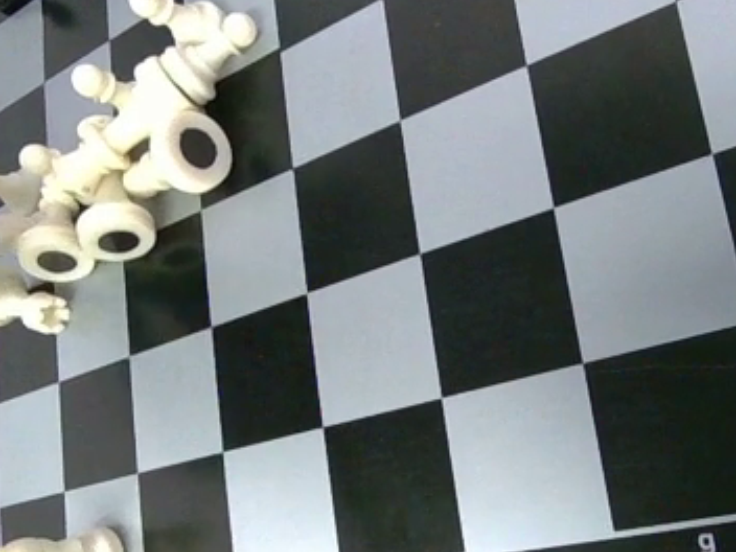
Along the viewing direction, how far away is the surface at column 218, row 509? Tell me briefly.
Looks like 20.0 cm.
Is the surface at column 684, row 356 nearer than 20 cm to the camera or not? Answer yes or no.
yes
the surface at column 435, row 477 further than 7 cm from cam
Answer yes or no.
yes
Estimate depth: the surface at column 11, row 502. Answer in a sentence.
The surface at column 11, row 502 sits about 25.0 cm away.
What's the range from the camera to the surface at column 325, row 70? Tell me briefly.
Roughly 20.4 cm.
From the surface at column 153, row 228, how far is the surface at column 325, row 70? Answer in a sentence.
My estimate is 6.3 cm.
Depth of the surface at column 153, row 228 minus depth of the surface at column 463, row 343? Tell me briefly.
Estimated 5.8 cm.
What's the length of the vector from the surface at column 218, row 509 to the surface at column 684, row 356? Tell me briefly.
Best guess: 11.8 cm.
